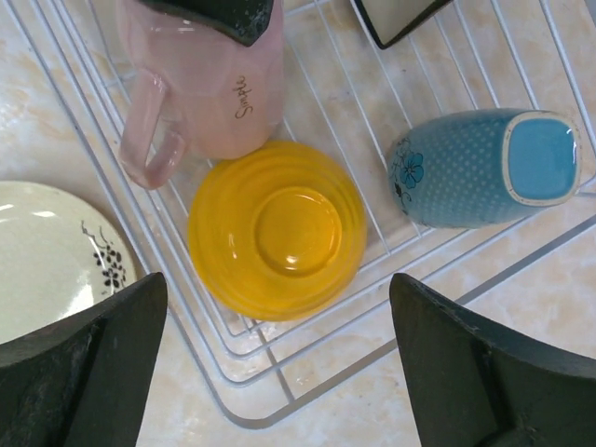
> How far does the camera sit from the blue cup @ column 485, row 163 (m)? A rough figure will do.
Around 0.22 m
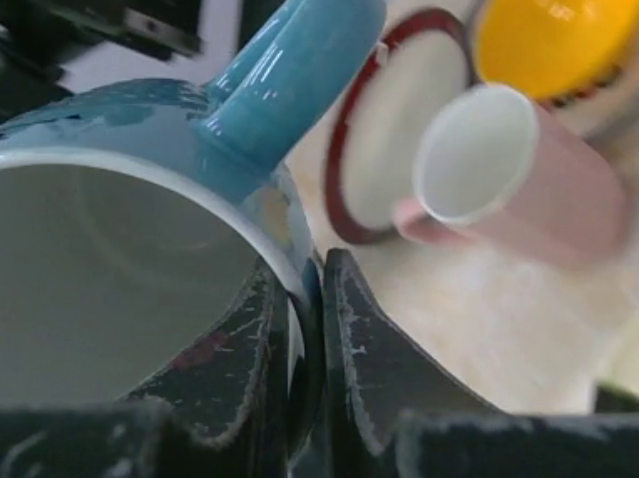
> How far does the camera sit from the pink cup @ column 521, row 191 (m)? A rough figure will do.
Around 0.36 m
